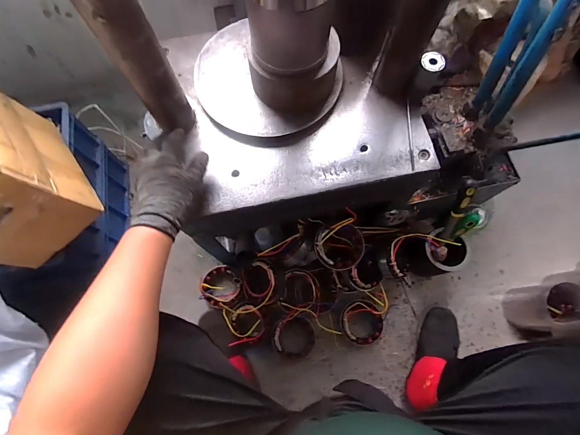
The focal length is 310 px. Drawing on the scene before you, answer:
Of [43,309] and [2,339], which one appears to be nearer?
[2,339]

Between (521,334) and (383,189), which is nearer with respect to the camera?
(383,189)

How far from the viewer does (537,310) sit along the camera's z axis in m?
0.727

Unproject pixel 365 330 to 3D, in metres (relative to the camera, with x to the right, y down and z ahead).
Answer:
(0.211, 0.317, 0.853)

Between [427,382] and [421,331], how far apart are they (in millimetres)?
165

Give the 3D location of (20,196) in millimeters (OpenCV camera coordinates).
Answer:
(-440, -34, 498)

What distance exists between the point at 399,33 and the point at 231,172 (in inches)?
13.33

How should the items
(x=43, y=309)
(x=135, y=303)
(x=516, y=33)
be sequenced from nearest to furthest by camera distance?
(x=135, y=303)
(x=516, y=33)
(x=43, y=309)

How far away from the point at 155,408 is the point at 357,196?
1.907 feet

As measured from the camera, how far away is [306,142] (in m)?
0.531

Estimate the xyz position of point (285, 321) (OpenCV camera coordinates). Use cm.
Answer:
(-1.3, 27.6, 81.1)

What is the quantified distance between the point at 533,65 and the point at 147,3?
3.254 feet

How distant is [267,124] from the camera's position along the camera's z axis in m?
0.524

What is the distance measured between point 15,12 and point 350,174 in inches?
41.58

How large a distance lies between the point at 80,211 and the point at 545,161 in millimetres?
1388

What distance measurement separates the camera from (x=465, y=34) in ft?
2.069

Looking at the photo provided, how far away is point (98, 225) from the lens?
78.4 centimetres

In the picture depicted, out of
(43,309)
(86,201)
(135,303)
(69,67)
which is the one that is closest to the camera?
(135,303)

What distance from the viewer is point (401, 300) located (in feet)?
2.871

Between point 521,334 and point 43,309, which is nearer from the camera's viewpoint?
point 43,309

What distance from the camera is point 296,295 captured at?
839mm

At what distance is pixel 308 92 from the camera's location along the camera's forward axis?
49.0cm

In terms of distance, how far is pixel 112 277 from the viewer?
0.357 metres
